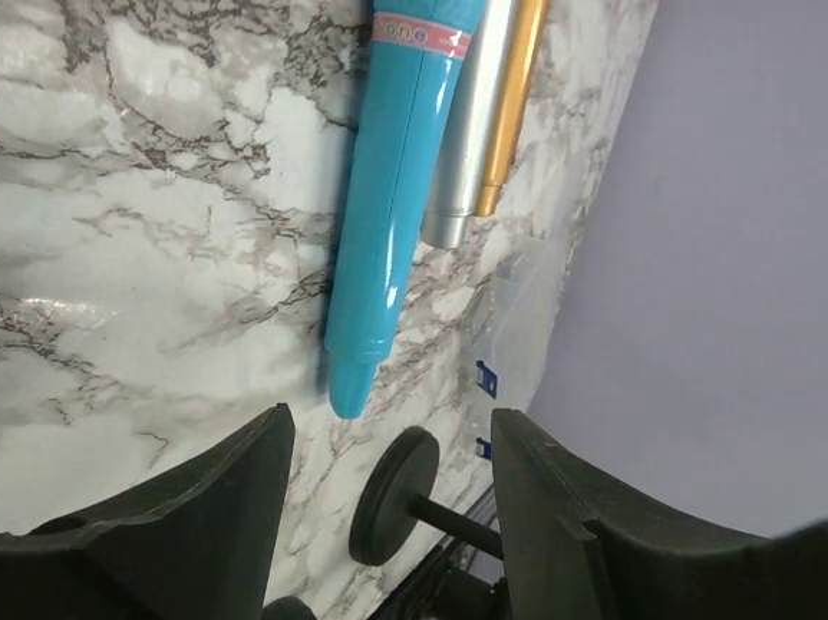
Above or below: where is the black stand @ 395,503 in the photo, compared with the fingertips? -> Below
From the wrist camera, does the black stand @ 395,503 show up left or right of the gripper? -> Left
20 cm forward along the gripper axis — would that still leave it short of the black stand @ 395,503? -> No
